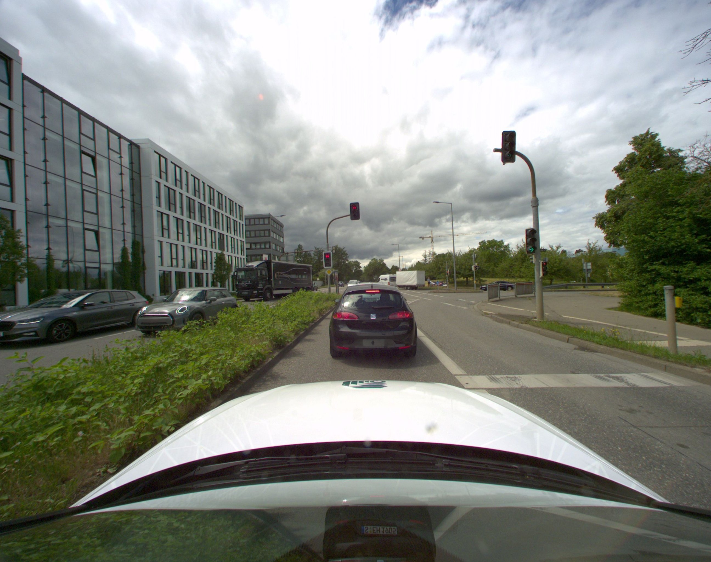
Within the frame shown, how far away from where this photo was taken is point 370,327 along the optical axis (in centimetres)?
485

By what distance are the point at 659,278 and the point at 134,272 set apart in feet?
133

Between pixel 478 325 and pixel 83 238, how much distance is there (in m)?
33.2

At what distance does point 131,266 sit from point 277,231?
170 feet

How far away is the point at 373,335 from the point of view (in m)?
4.76

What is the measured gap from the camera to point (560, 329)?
22.2ft

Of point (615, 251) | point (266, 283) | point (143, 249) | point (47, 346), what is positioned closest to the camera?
point (47, 346)

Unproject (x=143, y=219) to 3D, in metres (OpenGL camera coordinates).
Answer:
(-25.01, 6.80, -30.59)

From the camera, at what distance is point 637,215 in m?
10.5

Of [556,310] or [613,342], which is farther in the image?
[556,310]

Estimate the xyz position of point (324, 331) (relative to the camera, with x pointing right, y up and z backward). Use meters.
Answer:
(-1.11, -1.57, -8.16)

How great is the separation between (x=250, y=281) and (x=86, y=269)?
52.7ft

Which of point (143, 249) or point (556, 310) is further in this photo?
point (143, 249)

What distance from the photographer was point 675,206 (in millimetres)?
9734

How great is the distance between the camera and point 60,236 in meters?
26.6

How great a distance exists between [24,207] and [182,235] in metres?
17.2

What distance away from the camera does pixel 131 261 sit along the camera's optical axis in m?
29.2

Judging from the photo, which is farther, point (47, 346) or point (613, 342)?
point (47, 346)

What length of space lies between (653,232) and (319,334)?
38.5 ft

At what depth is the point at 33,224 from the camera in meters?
20.3

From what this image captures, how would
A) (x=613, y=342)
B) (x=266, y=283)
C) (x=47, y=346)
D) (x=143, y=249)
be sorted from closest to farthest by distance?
(x=613, y=342) < (x=47, y=346) < (x=266, y=283) < (x=143, y=249)

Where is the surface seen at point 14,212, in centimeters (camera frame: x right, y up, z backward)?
(-2384, 453, -1833)

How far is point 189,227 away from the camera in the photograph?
123 ft
